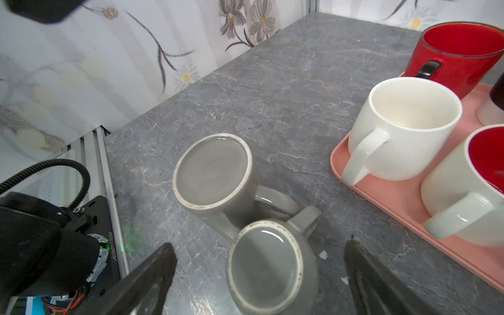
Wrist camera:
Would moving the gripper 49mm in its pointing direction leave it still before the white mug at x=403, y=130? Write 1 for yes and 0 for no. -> 1
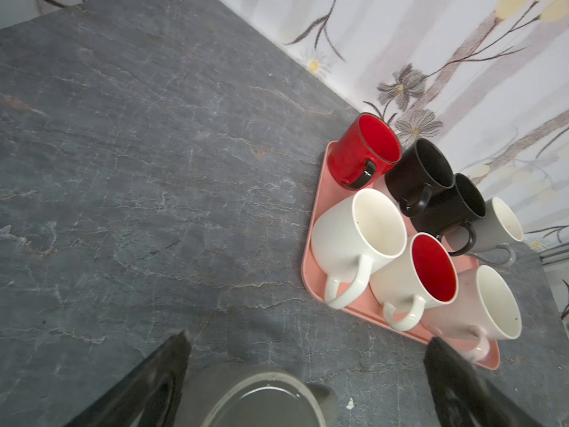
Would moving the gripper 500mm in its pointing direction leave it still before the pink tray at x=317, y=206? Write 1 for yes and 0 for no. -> 0
